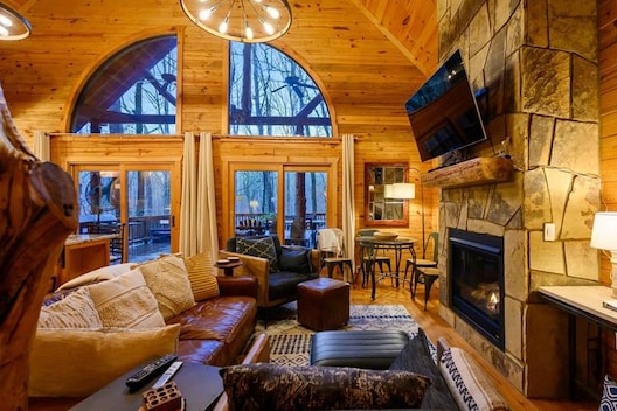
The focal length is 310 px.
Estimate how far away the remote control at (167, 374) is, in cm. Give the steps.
Edge pixels: (181, 361), (155, 388)
Real size across the view ≈ 15.2 cm
Apparent size = √((181 − 155)² + (388 − 361)²) = 37 px
Distance from the camera = focal length × real size / apparent size = 310 × 15.2 / 37 = 127.4 cm
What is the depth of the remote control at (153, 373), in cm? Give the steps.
Edge pixels: (127, 387), (176, 355)
Real size across the view ≈ 23.5 cm
Apparent size = √((176 − 127)² + (387 − 355)²) = 59 px
Distance from the camera = focal length × real size / apparent size = 310 × 23.5 / 59 = 123.5 cm
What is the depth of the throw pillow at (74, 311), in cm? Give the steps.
Edge pixels: (38, 322), (101, 323)
Real size across the view ≈ 31.6 cm
Apparent size = √((101 − 38)² + (323 − 322)²) = 63 px
Distance from the camera = focal length × real size / apparent size = 310 × 31.6 / 63 = 155.5 cm
